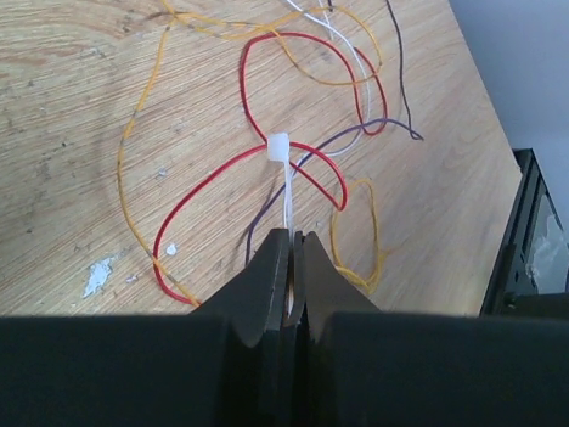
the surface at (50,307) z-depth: 6.8 inches
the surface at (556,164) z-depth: 26.2 inches
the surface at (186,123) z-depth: 9.1 inches
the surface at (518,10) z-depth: 22.7 inches
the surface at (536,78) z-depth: 24.1 inches
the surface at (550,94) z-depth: 24.3 inches
